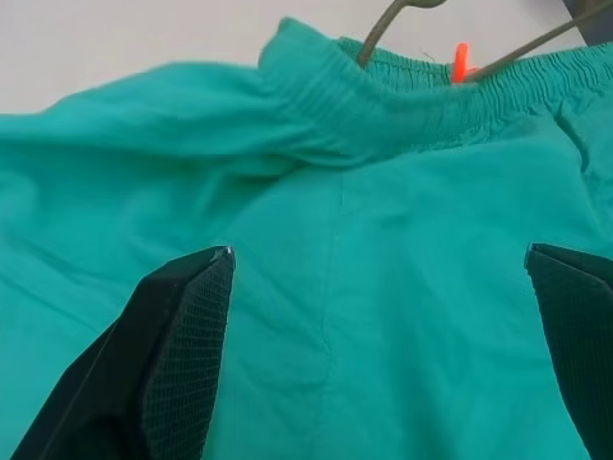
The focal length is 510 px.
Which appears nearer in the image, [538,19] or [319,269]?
[319,269]

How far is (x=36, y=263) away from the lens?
162mm

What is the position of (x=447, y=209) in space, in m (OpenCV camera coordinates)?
(0.048, -0.007, 0.169)

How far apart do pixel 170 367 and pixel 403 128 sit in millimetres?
135

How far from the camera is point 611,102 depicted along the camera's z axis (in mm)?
196

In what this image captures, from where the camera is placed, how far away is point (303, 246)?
162 millimetres

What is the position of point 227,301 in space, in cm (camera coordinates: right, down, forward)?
(-1.6, 1.4, 10.3)

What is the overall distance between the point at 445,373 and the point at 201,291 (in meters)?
0.089

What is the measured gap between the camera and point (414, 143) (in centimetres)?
18.4

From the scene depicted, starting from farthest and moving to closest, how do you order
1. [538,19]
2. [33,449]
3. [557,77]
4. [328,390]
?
[538,19] → [557,77] → [328,390] → [33,449]

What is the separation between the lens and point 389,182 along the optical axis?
6.75 inches

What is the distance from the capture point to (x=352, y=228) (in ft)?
0.541

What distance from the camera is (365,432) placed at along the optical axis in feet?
0.458

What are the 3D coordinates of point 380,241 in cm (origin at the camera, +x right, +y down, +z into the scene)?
(2.4, 0.4, 16.4)

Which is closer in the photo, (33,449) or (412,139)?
(33,449)

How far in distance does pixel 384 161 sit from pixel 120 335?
128mm

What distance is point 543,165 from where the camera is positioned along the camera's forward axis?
0.556 ft

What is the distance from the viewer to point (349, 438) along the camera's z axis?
0.455 feet

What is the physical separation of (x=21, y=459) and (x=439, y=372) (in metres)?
0.112

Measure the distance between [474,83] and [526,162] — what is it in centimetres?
4.5

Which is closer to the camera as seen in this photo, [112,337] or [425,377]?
[112,337]

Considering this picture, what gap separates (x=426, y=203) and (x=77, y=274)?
0.115 m

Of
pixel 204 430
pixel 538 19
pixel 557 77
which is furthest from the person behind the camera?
pixel 538 19
